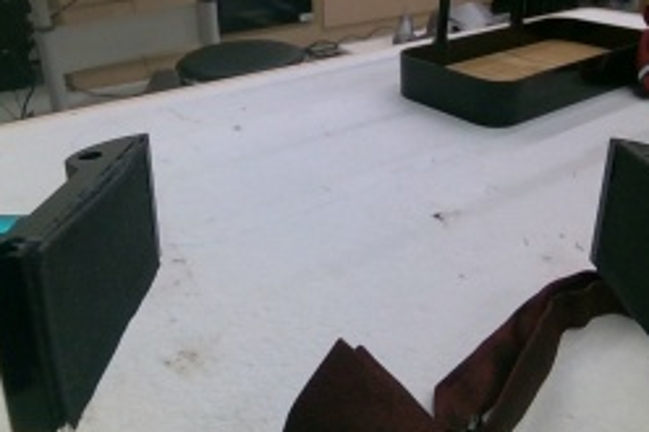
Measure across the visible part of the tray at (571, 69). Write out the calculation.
Actual size ≈ 17.2 cm
Opposite edges: (405, 99), (638, 46)
Size in the image = sqrt((638 - 405)^2 + (99 - 46)^2) = 239 px
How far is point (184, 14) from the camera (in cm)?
200.6
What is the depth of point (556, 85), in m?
0.363
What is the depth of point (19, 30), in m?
2.303
